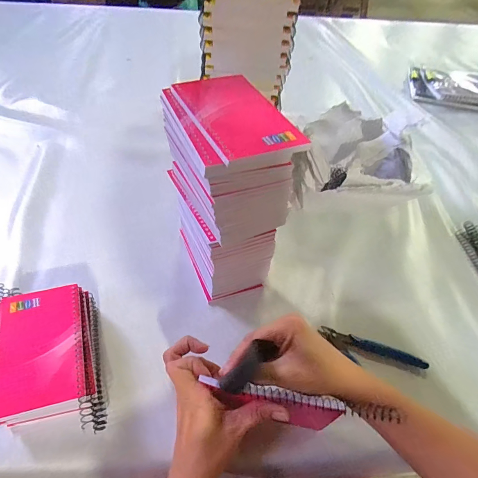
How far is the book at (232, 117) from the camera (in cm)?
30.1
